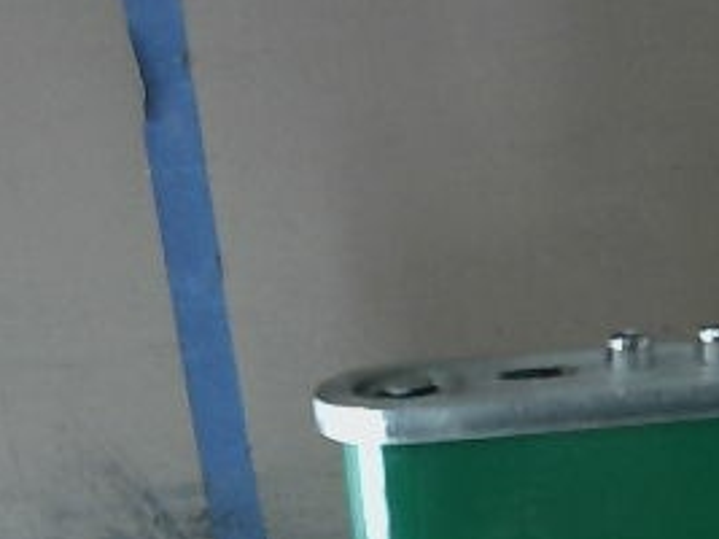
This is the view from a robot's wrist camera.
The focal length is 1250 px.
<question>What's the range from the camera to the surface at 321,47, in inches? No need to be exact. Answer in a sentence.</question>
<answer>Along the camera's viewing axis, the surface at 321,47 is 9 inches out.</answer>
<question>does the surface at 383,68 exceed 20 inches in distance from the camera</question>
<answer>No.</answer>
<question>Judging from the image, how far is the surface at 666,39 from the surface at 421,227, in inches? No need to be exact. Answer in a sentence.</question>
<answer>In the real scene, the surface at 666,39 and the surface at 421,227 are separated by 2 inches, point to point.</answer>
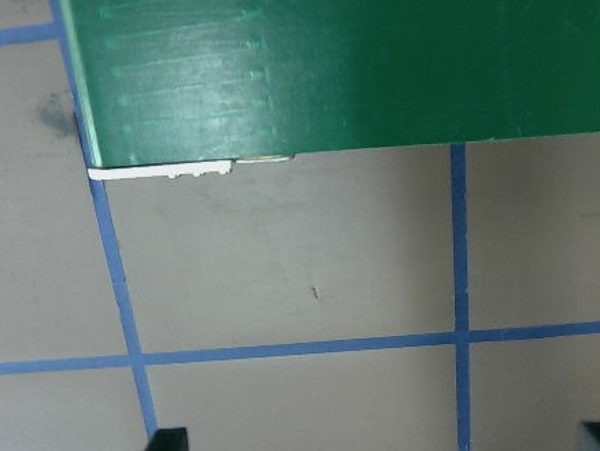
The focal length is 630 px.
<question>What's the range from the camera to the surface at 7,333, in inches? No need to be exact. Answer in a sentence.</question>
<answer>Along the camera's viewing axis, the surface at 7,333 is 19 inches out.</answer>
<question>does the surface at 597,328 exceed 26 inches in distance from the camera</question>
<answer>No.</answer>
<question>Judging from the image, how far is the surface at 244,203 from the surface at 417,318, in inches? No need to be exact. Answer in a sentence.</question>
<answer>In the real scene, the surface at 244,203 and the surface at 417,318 are separated by 6 inches, point to point.</answer>
